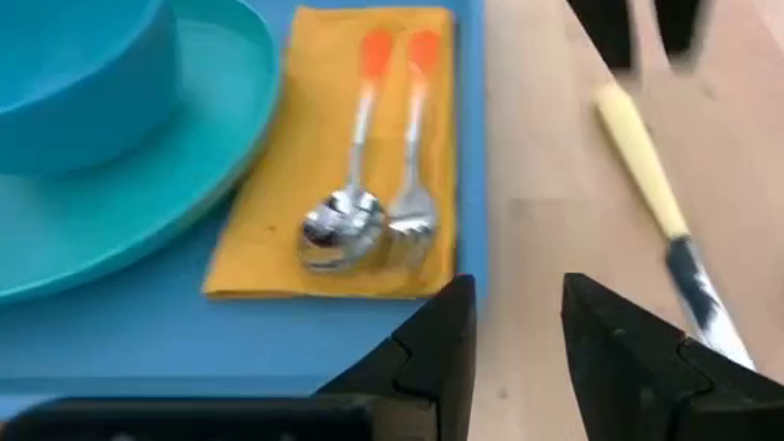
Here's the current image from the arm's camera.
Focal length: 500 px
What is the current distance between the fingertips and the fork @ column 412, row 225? about 0.151 meters
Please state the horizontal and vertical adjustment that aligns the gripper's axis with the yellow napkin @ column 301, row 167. left: 0.106 meters, down: 0.024 meters
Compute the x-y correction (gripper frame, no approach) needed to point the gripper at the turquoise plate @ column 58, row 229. left: 0.236 meters, down: 0.052 meters
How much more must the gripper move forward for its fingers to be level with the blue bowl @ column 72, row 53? about 0.230 meters
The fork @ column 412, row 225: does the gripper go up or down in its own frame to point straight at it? down
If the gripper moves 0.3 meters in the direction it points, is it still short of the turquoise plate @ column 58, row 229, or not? no
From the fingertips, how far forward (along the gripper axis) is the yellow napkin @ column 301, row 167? about 0.181 meters
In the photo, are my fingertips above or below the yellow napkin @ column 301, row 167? below
